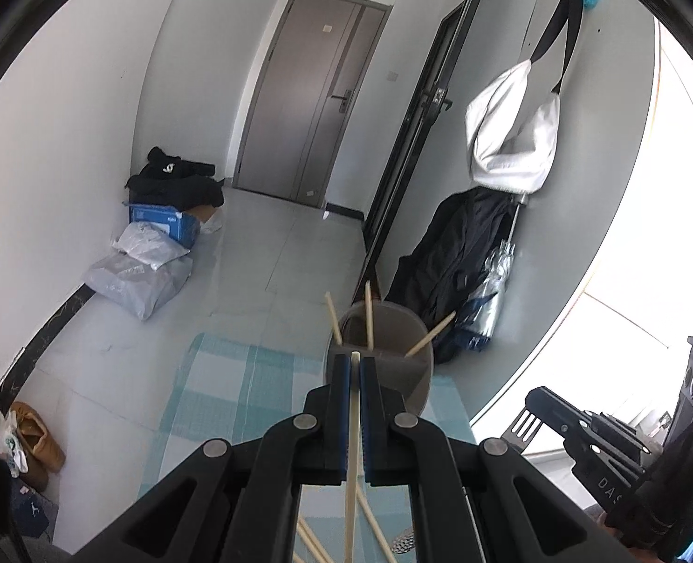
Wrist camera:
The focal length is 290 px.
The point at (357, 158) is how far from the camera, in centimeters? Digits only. 228.1
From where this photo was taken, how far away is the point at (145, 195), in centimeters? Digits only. 94.1
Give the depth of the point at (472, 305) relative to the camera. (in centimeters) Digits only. 51.3
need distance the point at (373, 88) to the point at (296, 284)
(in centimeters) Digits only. 175.4
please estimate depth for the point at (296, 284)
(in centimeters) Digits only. 138.3
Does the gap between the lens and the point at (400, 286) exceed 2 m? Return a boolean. false
